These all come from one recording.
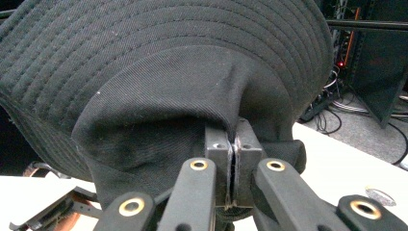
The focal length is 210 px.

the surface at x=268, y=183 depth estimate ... 6.3 cm.
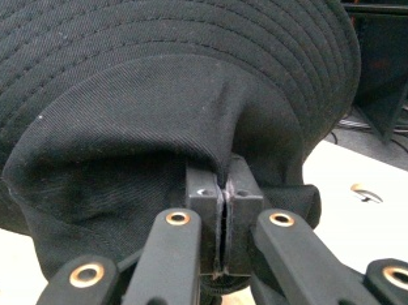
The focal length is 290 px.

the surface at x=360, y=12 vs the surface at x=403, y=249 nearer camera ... The surface at x=403, y=249.
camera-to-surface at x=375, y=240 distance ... 36.9 cm.
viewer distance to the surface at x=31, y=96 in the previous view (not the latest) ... 9.4 cm.
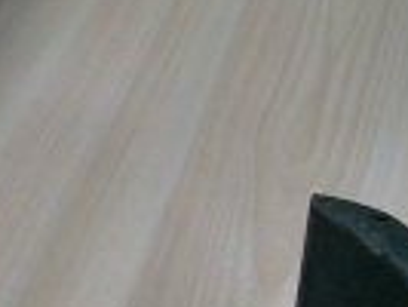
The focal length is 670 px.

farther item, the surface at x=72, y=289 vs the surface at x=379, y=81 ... The surface at x=379, y=81.
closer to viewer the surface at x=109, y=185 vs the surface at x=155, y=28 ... The surface at x=109, y=185.
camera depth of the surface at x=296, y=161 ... 23.6 cm.
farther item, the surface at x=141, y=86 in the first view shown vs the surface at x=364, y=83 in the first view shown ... The surface at x=364, y=83 in the first view shown.
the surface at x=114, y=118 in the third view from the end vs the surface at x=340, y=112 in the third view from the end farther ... The surface at x=340, y=112 in the third view from the end.
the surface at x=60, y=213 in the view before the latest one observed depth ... 9.0 cm.
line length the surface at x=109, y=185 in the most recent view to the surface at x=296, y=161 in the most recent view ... 6.4 cm.
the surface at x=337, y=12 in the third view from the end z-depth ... 145.9 cm.
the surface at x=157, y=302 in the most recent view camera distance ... 19.4 cm.
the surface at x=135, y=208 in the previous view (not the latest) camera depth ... 9.1 cm.
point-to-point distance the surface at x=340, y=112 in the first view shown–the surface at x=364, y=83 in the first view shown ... 27.0 cm.
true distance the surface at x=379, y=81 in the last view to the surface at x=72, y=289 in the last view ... 14.3 cm.
